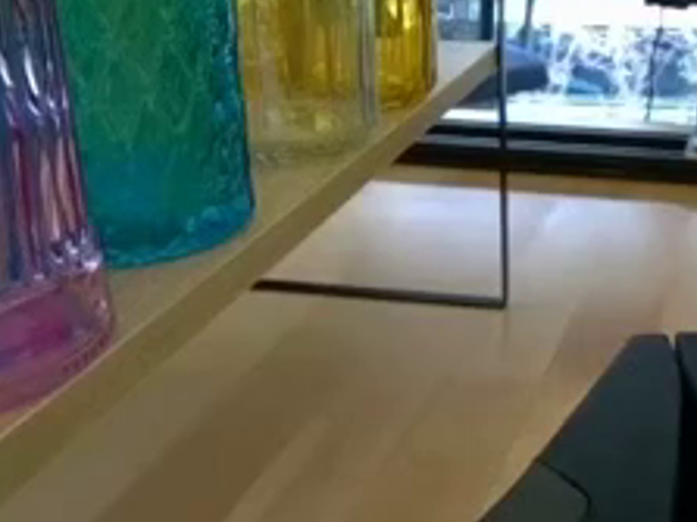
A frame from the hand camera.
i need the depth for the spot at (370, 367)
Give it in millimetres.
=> 504
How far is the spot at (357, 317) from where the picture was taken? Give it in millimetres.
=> 557
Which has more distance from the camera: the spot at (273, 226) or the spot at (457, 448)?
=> spot at (457, 448)
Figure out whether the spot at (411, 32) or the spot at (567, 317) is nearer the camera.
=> spot at (411, 32)
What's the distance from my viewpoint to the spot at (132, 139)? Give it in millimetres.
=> 287
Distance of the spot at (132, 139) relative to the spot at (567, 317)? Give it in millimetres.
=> 308
